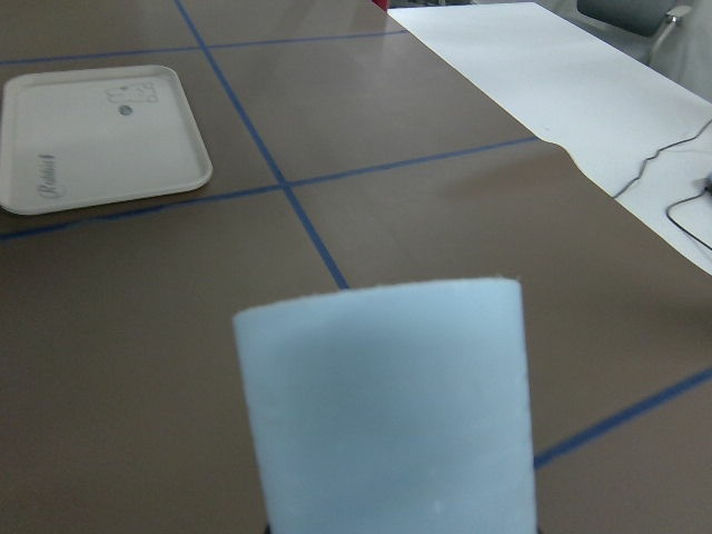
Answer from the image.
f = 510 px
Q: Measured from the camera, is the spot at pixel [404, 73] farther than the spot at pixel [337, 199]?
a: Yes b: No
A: a
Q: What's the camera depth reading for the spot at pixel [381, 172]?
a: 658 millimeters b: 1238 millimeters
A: a
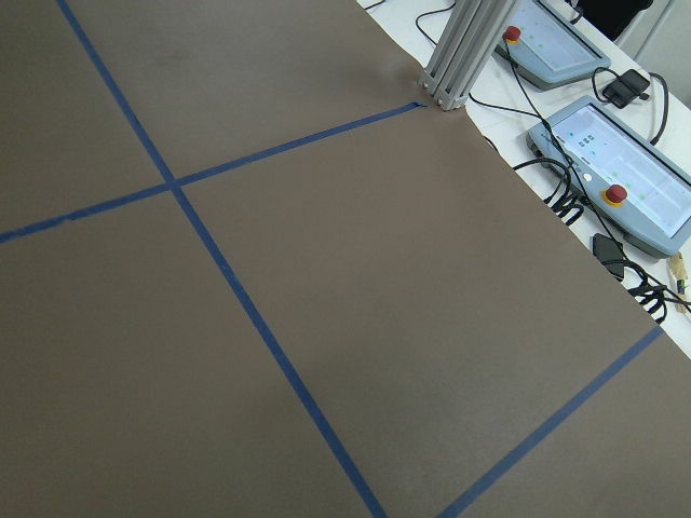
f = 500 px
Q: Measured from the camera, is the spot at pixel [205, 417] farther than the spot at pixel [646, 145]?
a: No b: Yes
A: a
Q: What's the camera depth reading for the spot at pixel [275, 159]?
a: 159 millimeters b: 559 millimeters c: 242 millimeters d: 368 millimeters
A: b
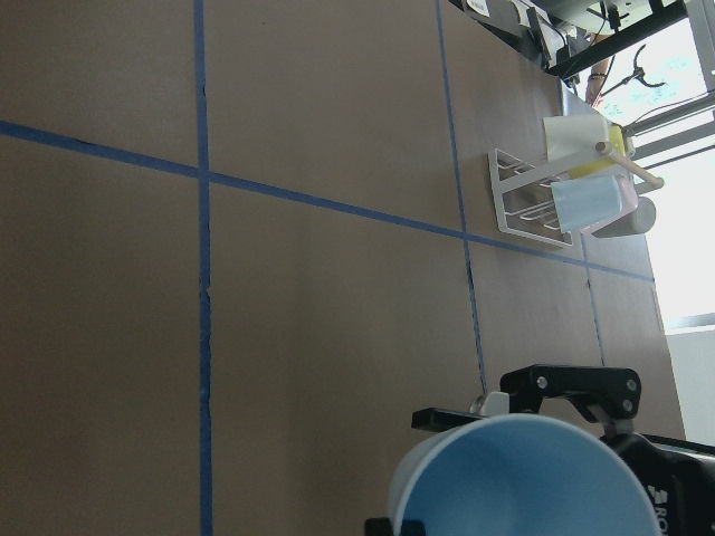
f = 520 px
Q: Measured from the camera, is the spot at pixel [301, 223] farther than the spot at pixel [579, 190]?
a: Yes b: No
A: b
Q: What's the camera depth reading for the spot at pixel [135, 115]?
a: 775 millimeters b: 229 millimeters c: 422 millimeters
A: c
